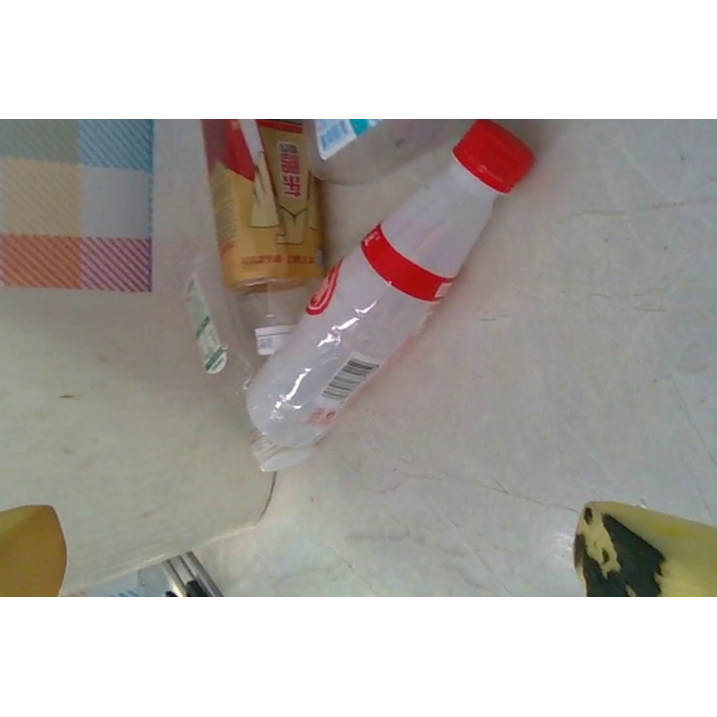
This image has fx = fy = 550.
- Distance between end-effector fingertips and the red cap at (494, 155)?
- I estimate 17.7cm.
